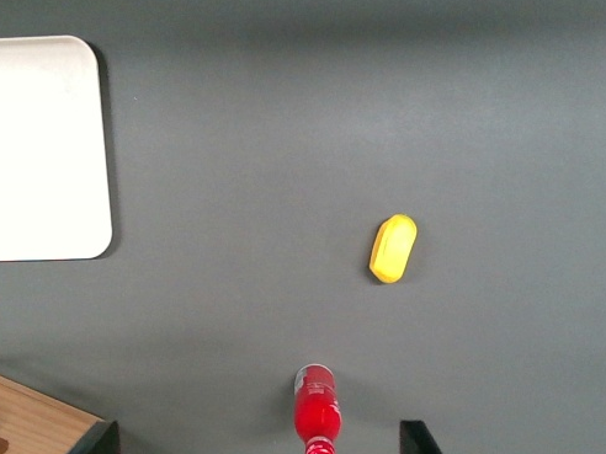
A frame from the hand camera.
The off-center distance of the bottle at <318, 415> from the gripper centerline is 43 millimeters to the right.
Along where the gripper points, the separation between its tips and the bottle at <318, 415> is 317 millimeters.
